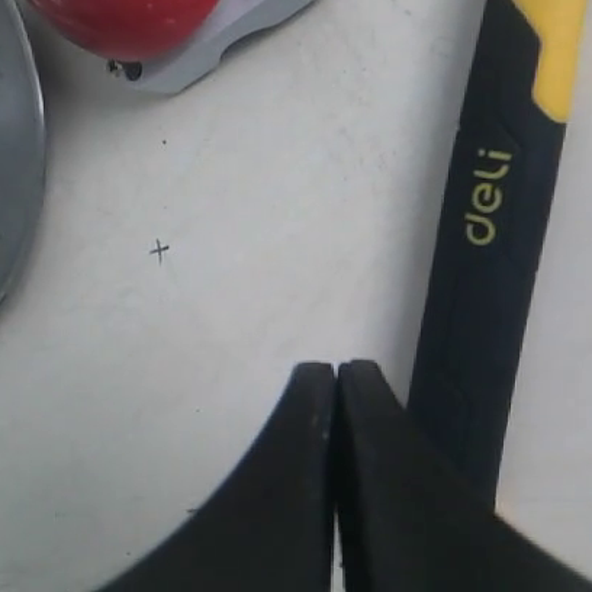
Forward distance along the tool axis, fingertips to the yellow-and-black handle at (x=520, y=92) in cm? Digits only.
8.9
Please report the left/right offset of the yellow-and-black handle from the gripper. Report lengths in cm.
right: 5.0
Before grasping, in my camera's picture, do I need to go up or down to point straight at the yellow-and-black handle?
up
